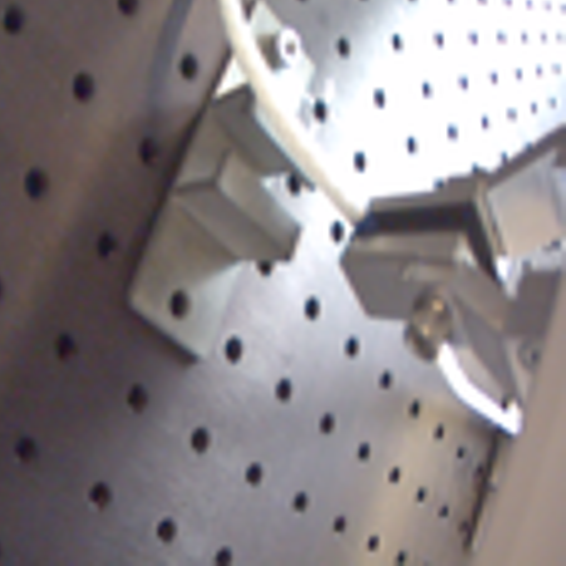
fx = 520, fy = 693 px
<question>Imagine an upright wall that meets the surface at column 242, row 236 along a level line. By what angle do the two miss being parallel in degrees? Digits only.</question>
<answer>4</answer>
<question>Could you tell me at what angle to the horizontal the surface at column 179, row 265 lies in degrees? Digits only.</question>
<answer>1</answer>
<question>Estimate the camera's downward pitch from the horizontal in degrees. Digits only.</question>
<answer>51</answer>
